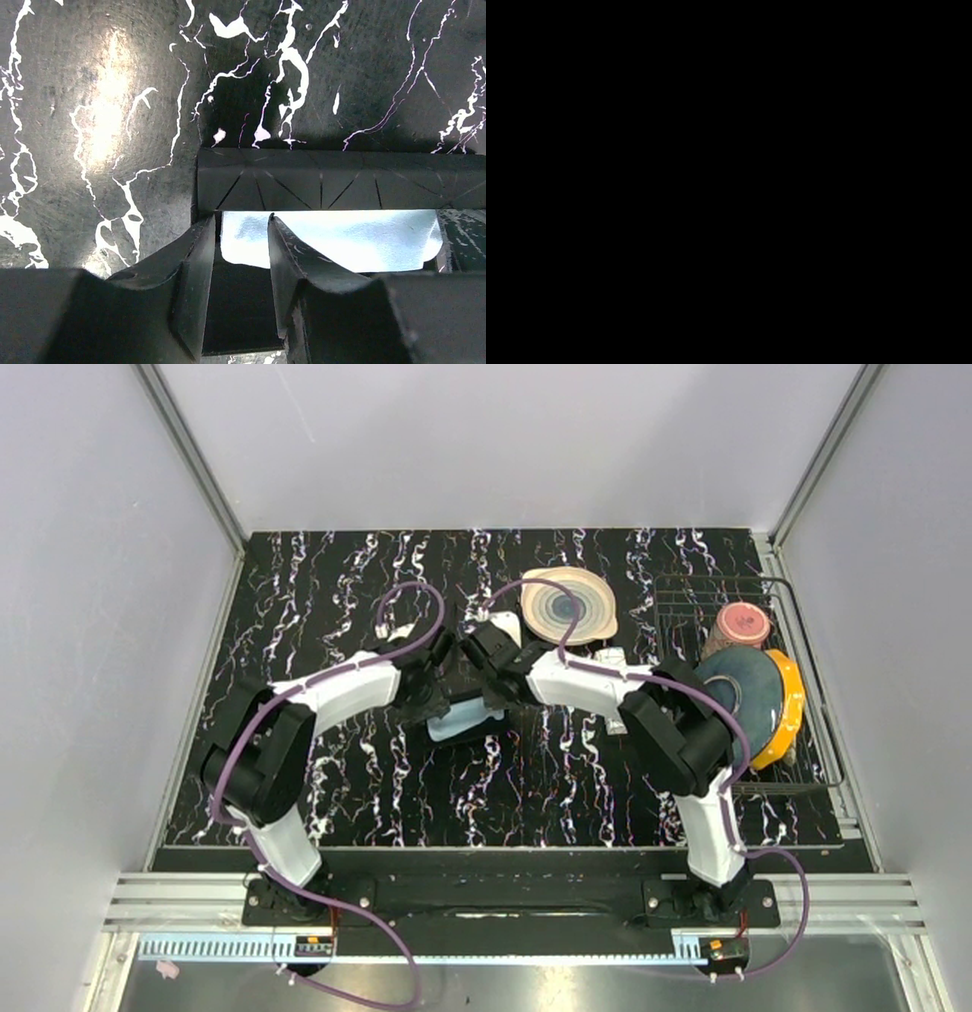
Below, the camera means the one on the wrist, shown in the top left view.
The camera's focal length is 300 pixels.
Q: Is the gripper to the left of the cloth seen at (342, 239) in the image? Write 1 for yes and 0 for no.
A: 1
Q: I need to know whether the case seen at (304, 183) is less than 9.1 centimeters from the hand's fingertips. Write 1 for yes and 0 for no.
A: 1
